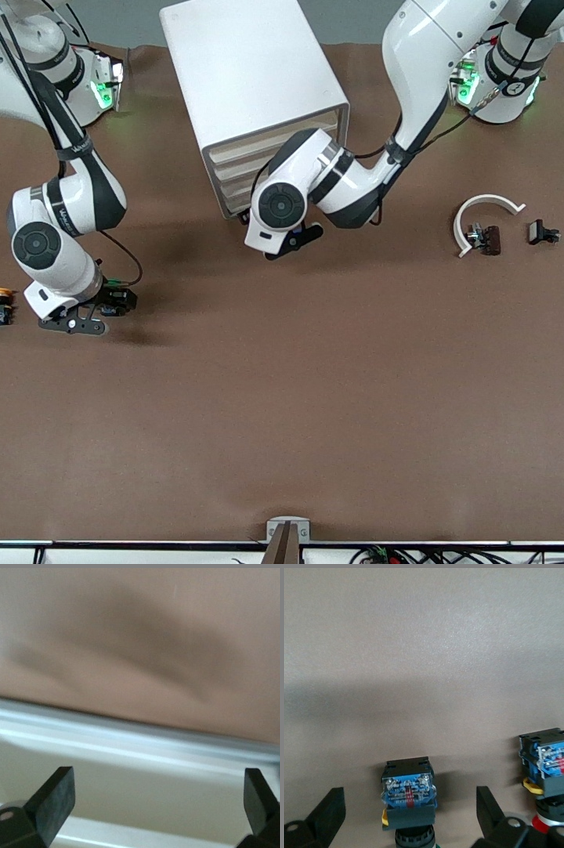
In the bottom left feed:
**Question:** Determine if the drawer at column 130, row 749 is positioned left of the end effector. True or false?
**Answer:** true

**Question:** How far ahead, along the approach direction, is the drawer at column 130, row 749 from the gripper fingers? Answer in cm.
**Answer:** about 5.7 cm

